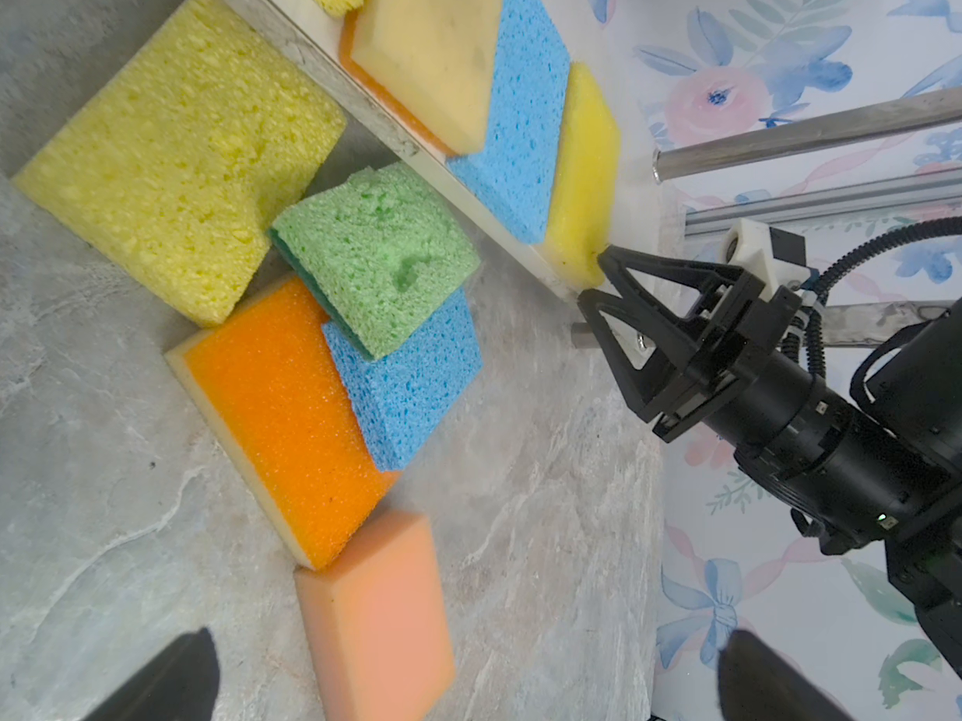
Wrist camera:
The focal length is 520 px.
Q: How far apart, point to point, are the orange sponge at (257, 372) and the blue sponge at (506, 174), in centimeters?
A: Just about 15.0 centimeters.
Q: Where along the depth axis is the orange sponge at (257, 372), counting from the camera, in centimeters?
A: I'd estimate 21.9 centimeters.
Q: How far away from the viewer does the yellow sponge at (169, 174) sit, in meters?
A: It's 0.194 meters away.
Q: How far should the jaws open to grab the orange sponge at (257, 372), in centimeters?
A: 5.6 centimeters or so.
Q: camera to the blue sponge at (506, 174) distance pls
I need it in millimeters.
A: Around 265 millimeters.
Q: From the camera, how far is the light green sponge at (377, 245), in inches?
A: Roughly 9.5 inches.
